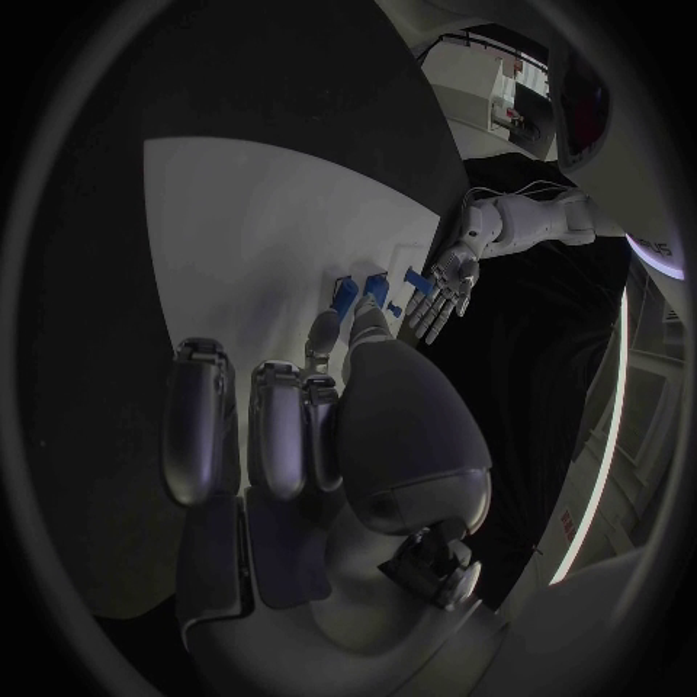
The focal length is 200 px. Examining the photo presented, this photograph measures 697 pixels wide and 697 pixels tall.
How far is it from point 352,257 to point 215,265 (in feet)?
0.394

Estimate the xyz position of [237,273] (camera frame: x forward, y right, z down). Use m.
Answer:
(0.098, -0.060, -0.034)

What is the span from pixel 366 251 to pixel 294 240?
0.092m

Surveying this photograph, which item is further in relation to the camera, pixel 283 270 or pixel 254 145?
pixel 283 270

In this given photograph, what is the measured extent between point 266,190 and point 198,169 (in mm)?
39

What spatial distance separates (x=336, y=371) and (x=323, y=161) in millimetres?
195

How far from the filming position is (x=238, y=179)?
75mm

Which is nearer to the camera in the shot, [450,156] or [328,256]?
[328,256]

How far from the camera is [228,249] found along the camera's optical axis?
88 mm

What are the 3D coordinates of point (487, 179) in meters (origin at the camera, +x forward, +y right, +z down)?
(0.919, 0.970, -0.912)

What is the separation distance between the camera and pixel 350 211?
0.478 ft

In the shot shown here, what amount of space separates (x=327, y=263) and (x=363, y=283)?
0.142ft

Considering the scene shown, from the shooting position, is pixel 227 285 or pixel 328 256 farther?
pixel 328 256

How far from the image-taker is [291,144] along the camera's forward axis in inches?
3.36

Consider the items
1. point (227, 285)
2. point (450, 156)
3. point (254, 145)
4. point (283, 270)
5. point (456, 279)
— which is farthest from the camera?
point (456, 279)

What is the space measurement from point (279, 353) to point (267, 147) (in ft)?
0.392

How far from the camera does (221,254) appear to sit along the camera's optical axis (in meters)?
0.086

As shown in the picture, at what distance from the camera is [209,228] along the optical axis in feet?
0.247

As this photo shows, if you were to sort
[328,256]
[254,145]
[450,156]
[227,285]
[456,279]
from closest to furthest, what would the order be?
[254,145], [227,285], [328,256], [450,156], [456,279]

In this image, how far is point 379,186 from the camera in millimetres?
157

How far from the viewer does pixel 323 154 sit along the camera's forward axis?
0.338ft

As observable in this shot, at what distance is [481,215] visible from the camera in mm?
345

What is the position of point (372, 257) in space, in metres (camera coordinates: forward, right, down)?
(0.201, 0.031, -0.078)
